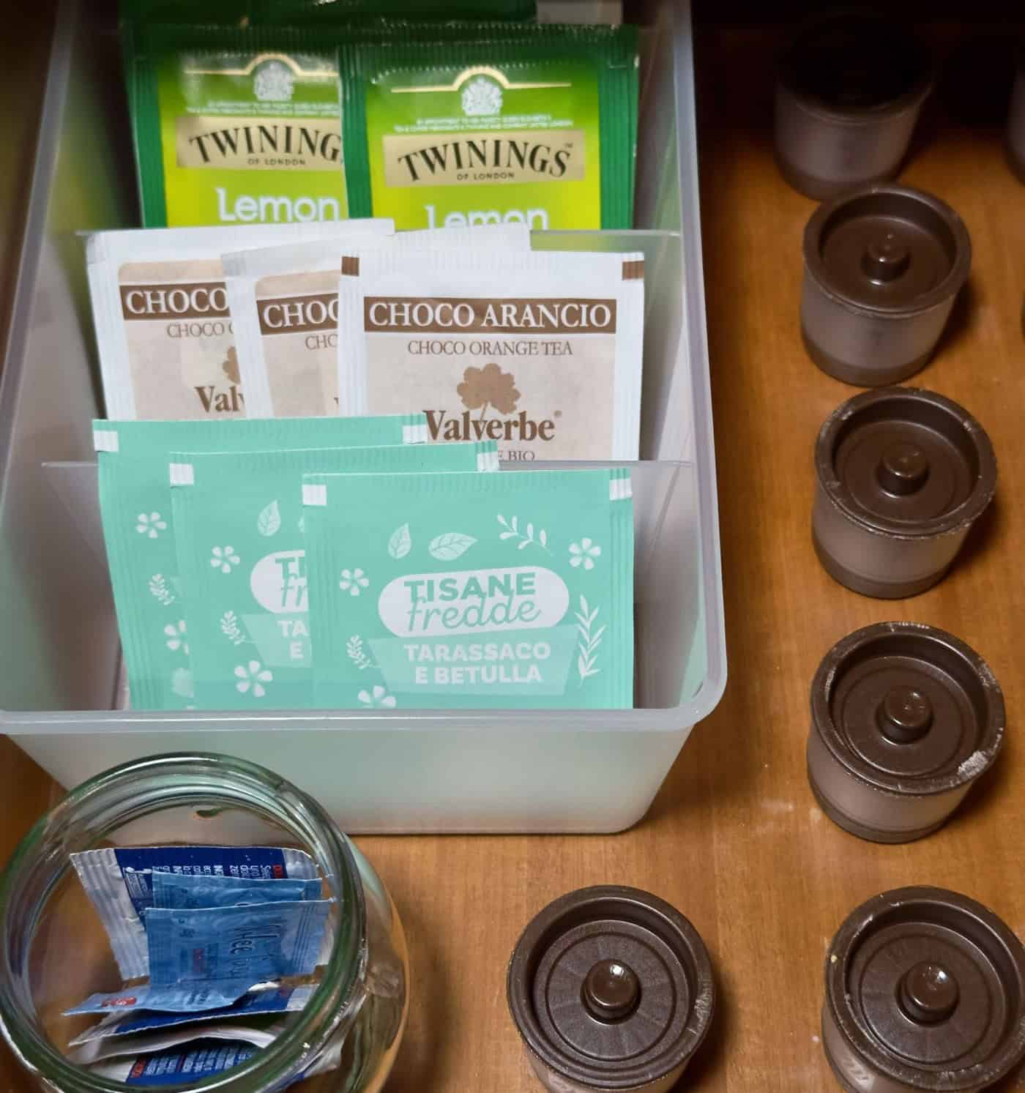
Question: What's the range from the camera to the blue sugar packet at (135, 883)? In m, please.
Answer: I'd estimate 0.394m.

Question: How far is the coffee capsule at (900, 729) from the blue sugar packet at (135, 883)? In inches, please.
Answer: approx 6.0in

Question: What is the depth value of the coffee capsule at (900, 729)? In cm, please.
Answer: Roughly 42.8cm from the viewpoint.

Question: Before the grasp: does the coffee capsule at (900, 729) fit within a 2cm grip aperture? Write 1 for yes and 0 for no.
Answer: 0

